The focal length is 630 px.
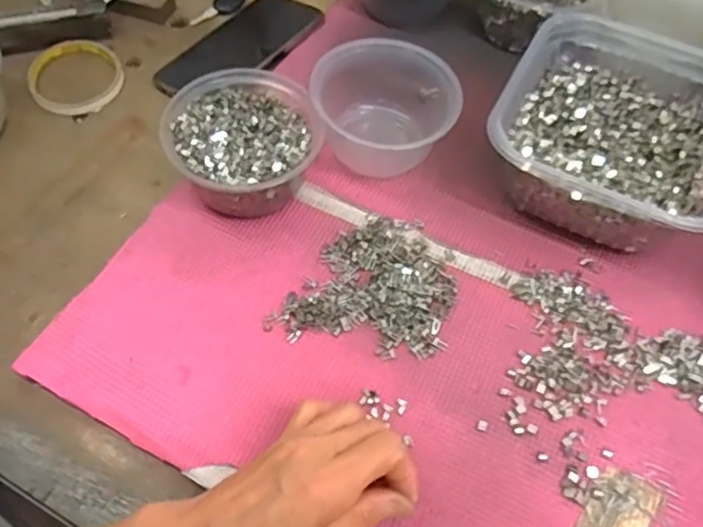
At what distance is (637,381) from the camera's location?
0.43 metres

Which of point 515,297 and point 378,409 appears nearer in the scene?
point 378,409

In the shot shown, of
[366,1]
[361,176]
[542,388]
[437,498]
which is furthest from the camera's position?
[366,1]

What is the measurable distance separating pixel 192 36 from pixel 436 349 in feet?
1.28

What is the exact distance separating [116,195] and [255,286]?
0.15 m

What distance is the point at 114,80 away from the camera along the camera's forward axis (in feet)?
1.86

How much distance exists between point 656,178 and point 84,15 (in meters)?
0.51

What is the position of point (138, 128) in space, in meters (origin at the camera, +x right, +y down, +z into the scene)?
(-0.184, -0.116, 0.544)

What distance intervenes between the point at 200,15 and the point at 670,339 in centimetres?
51.3

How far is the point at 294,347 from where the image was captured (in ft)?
1.40

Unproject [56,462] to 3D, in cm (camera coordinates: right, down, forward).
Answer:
(-18.7, 12.6, 38.4)

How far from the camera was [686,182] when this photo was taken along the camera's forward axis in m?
0.48

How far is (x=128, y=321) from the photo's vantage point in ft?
1.40

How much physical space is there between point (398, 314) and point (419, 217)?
91 mm

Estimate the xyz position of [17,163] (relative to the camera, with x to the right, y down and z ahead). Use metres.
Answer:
(-0.276, -0.082, 0.517)

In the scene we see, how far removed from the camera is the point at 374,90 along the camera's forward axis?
1.770 ft

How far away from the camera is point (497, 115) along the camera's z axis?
453 mm

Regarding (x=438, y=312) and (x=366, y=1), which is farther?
(x=366, y=1)

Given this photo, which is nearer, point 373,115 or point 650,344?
point 650,344

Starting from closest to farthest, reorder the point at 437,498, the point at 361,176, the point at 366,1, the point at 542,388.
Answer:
the point at 437,498 < the point at 542,388 < the point at 361,176 < the point at 366,1

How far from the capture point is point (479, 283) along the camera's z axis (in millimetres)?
465

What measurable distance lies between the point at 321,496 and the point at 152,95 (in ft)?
1.35

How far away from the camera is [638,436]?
0.41 meters
